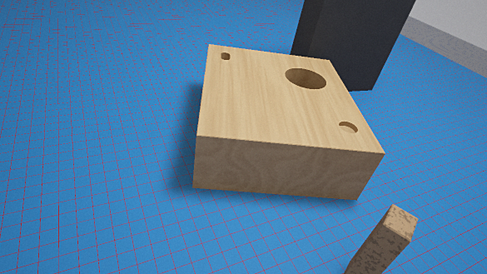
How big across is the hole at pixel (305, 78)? 4.6 centimetres
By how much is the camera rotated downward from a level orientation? 39°
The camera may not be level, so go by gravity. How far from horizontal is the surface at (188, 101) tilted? 0°
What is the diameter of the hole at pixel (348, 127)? 1.7 centimetres
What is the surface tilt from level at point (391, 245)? 90°
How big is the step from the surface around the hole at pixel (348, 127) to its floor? 0.5 centimetres
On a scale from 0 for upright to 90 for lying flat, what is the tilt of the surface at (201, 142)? 0°
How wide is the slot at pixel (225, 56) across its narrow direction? 1.0 centimetres
